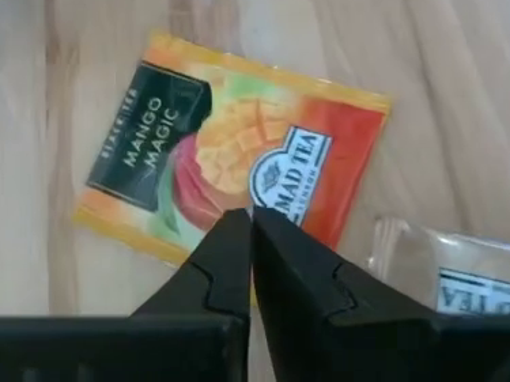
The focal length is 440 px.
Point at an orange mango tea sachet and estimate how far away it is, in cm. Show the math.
Pixel: (238, 135)
Opposite edges: (109, 132), (351, 200)
Span in the image = sqrt((351 - 109)**2 + (200 - 132)**2) = 251 px
True span ~ 7.7 cm
Depth = focal length * true span / span in the image = 440 * 7.7 / 251 = 13.5 cm
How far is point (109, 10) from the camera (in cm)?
15.6
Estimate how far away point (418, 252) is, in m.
0.109
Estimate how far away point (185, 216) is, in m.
0.130
